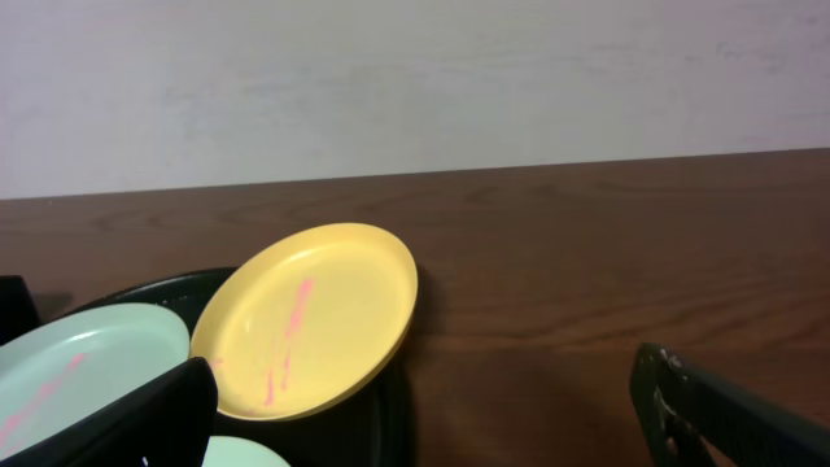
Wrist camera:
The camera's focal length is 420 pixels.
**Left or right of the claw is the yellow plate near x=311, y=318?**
Left

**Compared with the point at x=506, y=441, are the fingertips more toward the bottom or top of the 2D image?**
Top

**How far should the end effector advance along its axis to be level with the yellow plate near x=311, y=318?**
21.5 centimetres

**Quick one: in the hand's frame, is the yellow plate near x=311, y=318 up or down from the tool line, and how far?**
Down: 13.9 centimetres

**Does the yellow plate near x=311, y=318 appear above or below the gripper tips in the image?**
Above

